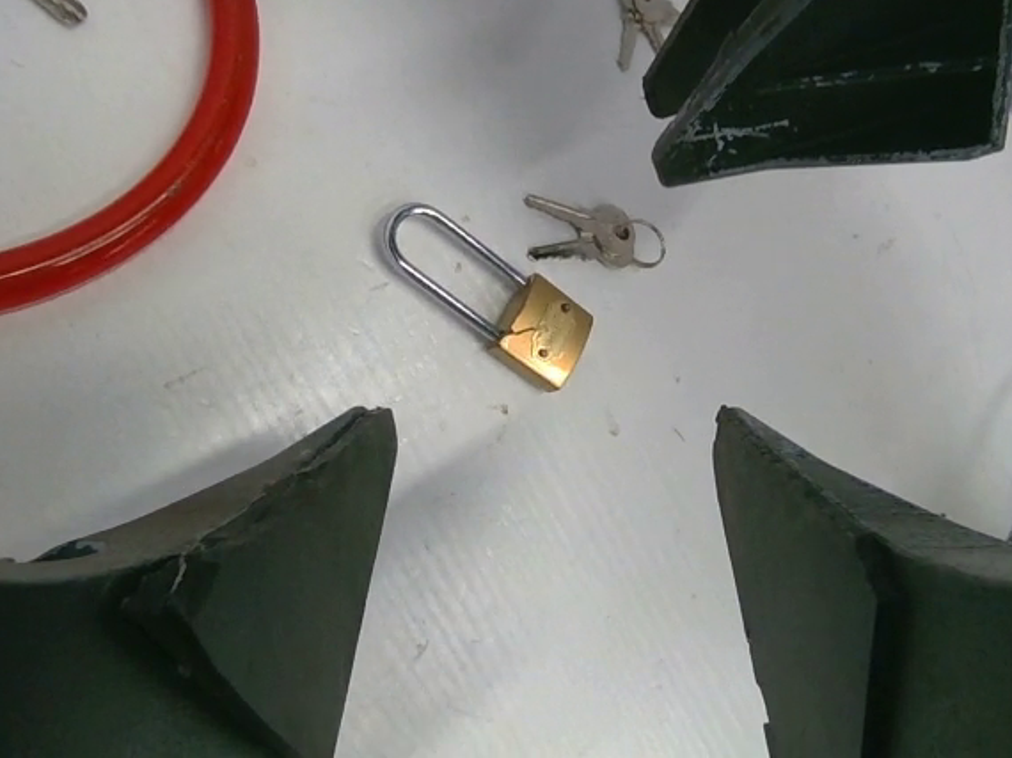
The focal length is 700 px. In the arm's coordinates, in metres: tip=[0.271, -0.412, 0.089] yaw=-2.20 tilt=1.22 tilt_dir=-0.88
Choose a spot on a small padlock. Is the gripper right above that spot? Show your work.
Small padlock: pixel (540, 332)
Going straight down, the gripper lands at: (426, 451)
Offset right in the image ≈ 0.031 m
Offset up in the image ≈ 0.037 m
Image right, in the arm's axes = (cos(yaw), sin(yaw)) = (cos(-2.20), sin(-2.20)) = (-0.589, -0.808)
Image up, in the arm's axes = (-sin(yaw), cos(yaw)) = (0.808, -0.589)
Move = offset right × image right + offset up × image up = 0.031 × (-0.589, -0.808) + 0.037 × (0.808, -0.589) = (0.012, -0.047) m
Target = tip + move = (0.271, -0.412) + (0.012, -0.047) = (0.283, -0.459) m
Length of the move = √(0.012² + (-0.047)²) = 0.049 m
Lined up (within 0.02 m)? 0.049 ≥ 0.02, so no
